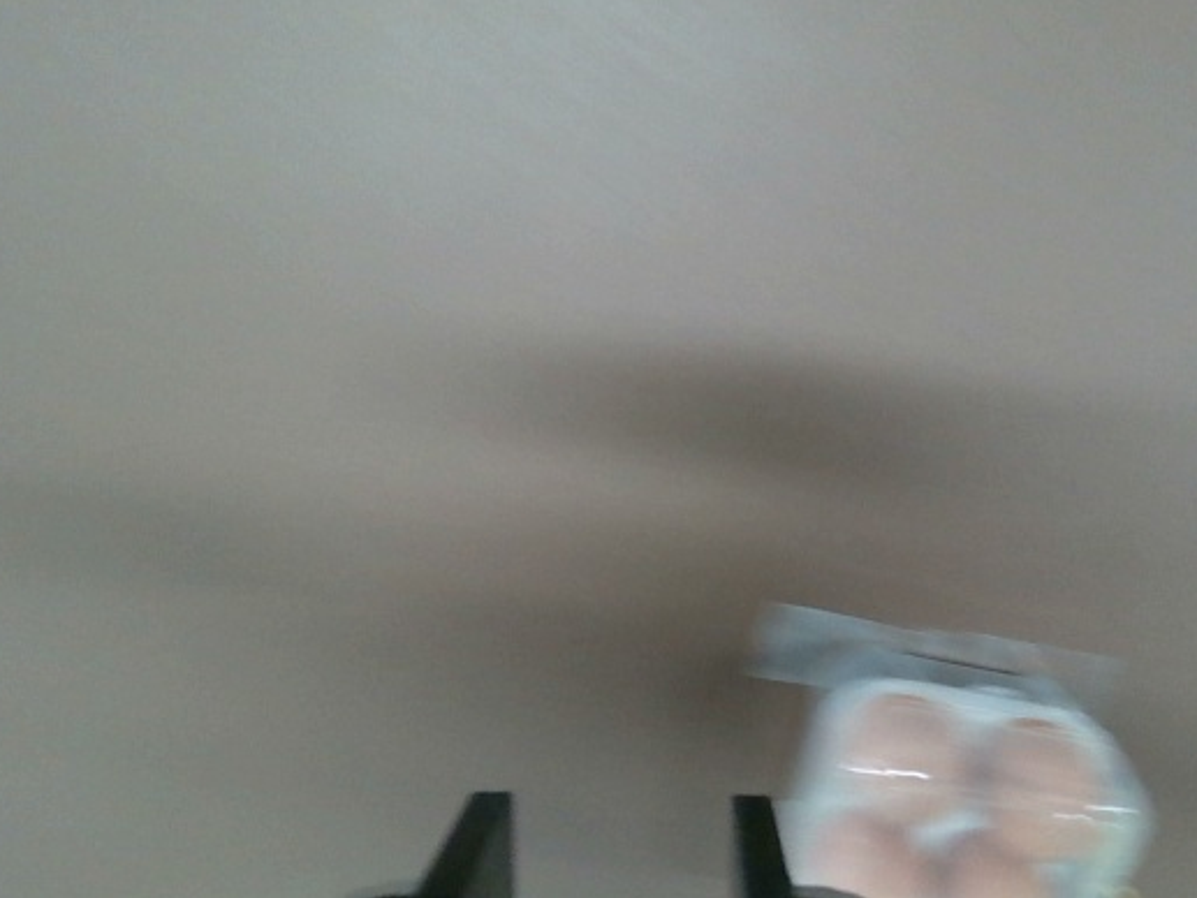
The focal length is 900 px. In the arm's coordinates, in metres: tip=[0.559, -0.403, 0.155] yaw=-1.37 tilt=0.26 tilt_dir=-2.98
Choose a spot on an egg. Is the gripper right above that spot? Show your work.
Egg: at (904, 744)
Spot straight below the gripper: (649, 528)
Offset right in the image ≈ 0.083 m
Offset up in the image ≈ -0.062 m
Image right, in the arm's axes = (cos(yaw), sin(yaw)) = (cos(-1.37), sin(-1.37)) = (0.199, -0.980)
Image up, in the arm's axes = (-sin(yaw), cos(yaw)) = (0.980, 0.199)
Move = offset right × image right + offset up × image up = 0.083 × (0.199, -0.980) + (-0.062) × (0.980, 0.199) = (-0.044, -0.094) m
New position = tip + move = (0.559, -0.403) + (-0.044, -0.094) = (0.515, -0.497) m
Distance to move = √((-0.044)² + (-0.094)²) = 0.104 m
Lined up (within 0.02 m)? 0.104 ≥ 0.02, so no
